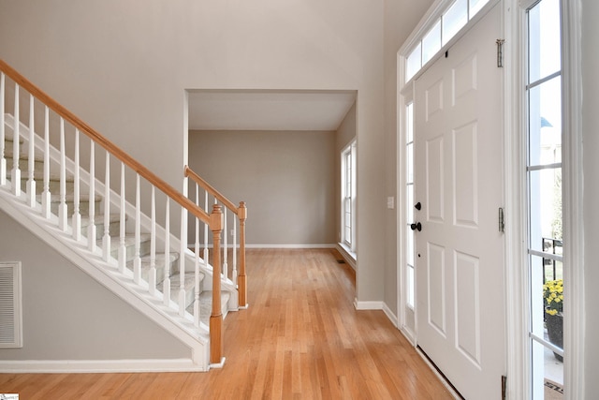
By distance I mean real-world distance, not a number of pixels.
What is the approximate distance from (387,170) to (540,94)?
78.0 inches

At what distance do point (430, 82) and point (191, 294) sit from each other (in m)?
2.43

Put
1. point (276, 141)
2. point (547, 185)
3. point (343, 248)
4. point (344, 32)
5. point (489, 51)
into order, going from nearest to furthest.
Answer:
point (547, 185) < point (489, 51) < point (344, 32) < point (343, 248) < point (276, 141)

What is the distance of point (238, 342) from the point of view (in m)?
2.61

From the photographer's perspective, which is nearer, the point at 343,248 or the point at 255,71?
the point at 255,71

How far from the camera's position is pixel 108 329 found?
2164 millimetres

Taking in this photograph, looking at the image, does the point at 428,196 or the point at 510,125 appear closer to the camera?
the point at 510,125

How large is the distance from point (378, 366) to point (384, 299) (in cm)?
119

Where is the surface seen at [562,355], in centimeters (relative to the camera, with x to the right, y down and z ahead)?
(93, 55, 117)

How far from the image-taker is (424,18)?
2352 mm

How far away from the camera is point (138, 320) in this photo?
7.09ft

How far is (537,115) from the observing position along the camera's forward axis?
1.33 m

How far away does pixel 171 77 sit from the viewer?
3293 mm

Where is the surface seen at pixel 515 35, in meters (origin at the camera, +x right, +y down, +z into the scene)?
(0.92, -0.70, 1.42)

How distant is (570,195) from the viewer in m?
1.08

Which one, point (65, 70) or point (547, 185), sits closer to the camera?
point (547, 185)

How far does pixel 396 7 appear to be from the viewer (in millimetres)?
3010

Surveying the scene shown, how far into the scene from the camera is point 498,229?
1.53 metres

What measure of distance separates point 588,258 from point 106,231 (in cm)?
243

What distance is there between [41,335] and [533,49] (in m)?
3.11

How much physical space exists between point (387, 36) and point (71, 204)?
3.27 metres

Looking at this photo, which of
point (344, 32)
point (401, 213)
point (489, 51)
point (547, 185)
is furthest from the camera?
point (344, 32)

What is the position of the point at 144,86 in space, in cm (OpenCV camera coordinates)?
(-152, -111, 329)
